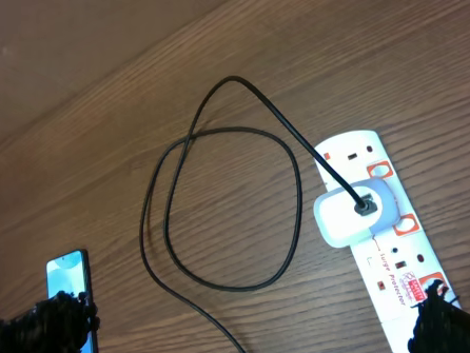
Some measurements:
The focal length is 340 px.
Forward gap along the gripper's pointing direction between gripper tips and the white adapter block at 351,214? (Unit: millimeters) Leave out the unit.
183
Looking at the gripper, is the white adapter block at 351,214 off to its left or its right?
right
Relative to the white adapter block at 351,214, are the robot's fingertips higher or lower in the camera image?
lower
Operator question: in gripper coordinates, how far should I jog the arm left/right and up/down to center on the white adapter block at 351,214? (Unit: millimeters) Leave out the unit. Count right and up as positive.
[81, -70]
